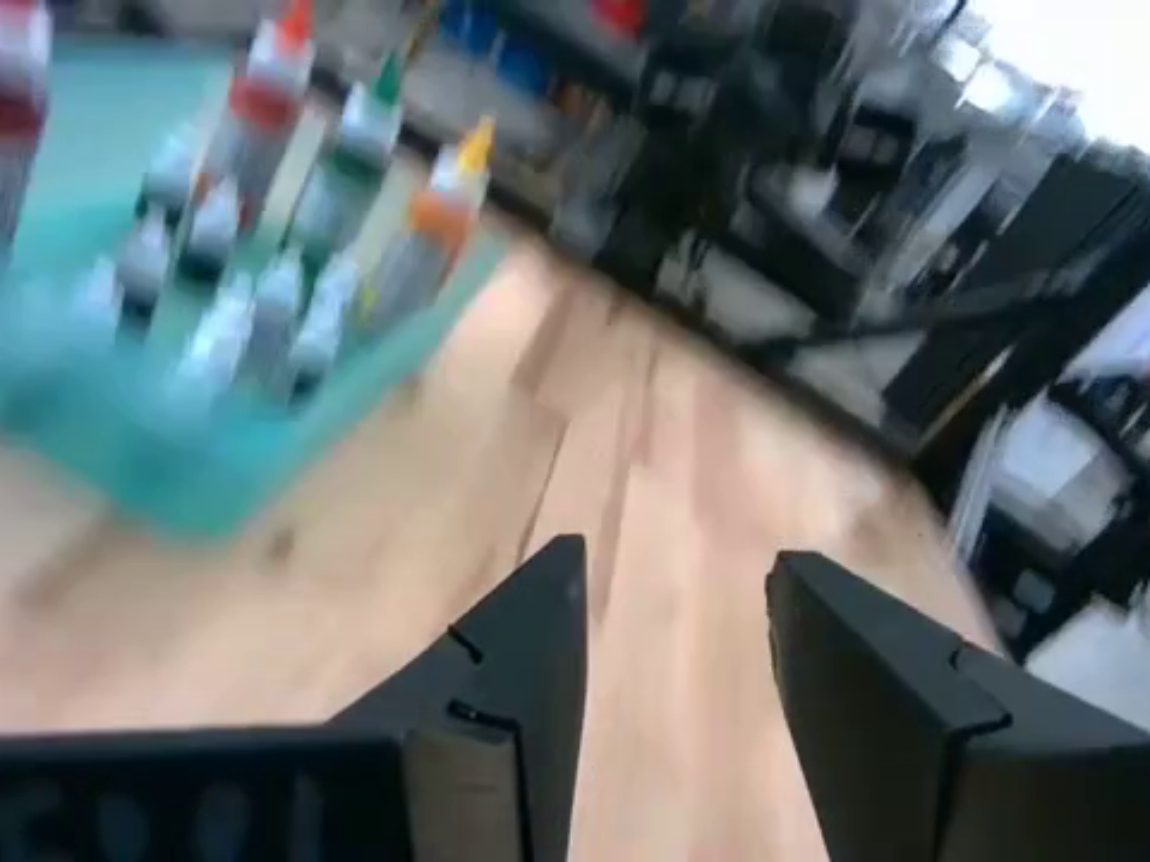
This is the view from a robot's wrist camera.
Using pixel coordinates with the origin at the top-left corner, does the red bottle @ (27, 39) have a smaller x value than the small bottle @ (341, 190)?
yes
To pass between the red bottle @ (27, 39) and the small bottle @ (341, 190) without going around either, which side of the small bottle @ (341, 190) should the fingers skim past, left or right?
left
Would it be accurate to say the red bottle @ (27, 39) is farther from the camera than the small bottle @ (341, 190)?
no
